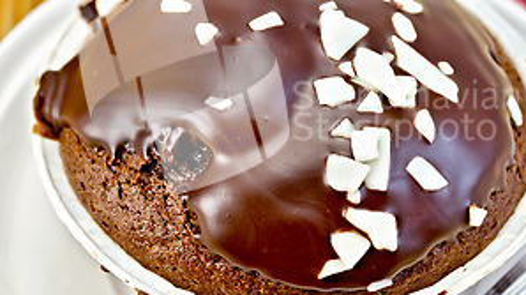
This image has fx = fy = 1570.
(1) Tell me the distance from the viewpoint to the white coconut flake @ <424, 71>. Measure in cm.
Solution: Depth: 24.4cm.
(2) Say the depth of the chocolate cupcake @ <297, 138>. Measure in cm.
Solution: 23.6cm from the camera.
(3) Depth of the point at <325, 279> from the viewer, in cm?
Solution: The point at <325, 279> sits about 23.1cm away.
